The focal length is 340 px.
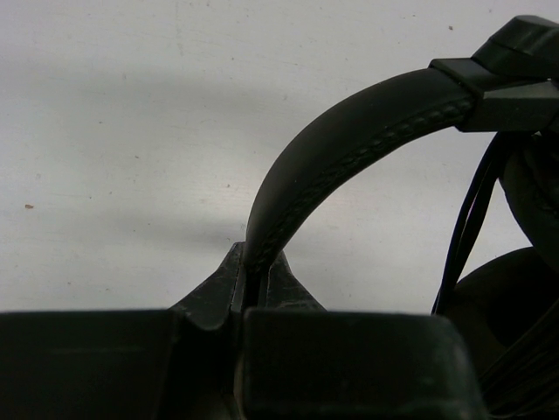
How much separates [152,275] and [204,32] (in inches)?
10.19

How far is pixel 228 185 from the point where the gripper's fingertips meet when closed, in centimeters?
22.1

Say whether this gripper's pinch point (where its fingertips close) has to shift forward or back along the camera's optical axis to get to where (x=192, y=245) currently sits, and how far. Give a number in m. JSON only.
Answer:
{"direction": "forward", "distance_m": 0.200}

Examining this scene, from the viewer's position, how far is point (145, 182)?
0.34 metres

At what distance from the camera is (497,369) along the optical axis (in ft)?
0.47

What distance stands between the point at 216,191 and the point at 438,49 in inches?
13.37

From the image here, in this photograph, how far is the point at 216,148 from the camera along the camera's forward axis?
1.182 ft

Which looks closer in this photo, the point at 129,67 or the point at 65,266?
the point at 65,266

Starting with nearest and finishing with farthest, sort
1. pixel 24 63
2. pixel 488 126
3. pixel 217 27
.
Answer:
pixel 488 126, pixel 24 63, pixel 217 27

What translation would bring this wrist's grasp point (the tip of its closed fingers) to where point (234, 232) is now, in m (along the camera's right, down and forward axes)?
(-0.035, 0.003, 0.211)

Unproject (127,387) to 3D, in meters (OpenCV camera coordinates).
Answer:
(-0.015, 0.018, 0.034)

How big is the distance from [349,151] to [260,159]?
0.939ft

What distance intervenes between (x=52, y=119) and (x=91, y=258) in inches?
5.40

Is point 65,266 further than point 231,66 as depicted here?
No

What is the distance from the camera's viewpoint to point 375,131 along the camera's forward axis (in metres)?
0.09

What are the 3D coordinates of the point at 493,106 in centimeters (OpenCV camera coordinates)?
(5.4, -2.6, 8.3)

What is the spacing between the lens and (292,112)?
15.07 inches

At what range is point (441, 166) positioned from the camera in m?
0.43

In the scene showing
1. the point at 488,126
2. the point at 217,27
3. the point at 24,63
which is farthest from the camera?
the point at 217,27

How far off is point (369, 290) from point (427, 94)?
337mm

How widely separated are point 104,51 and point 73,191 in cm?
14.2

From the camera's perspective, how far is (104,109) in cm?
33.5

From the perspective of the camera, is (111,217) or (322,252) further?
(322,252)

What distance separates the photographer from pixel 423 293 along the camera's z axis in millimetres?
412

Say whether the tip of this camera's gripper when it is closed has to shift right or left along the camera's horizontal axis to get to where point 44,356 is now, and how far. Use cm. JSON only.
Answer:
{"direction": "left", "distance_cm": 1.6}

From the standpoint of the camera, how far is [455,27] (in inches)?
17.49

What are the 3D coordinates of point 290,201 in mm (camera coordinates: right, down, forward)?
(5, -3, 98)
